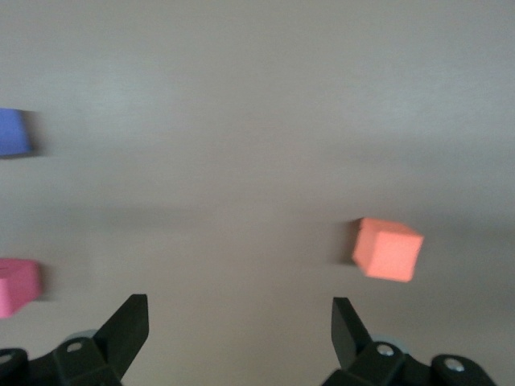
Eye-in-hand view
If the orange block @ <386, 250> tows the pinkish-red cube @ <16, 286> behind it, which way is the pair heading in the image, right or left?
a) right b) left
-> a) right
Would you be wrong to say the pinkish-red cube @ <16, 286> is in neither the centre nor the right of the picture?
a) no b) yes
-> a) no
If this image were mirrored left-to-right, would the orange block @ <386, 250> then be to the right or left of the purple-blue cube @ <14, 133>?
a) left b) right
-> a) left
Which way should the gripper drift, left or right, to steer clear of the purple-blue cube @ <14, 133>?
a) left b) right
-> b) right
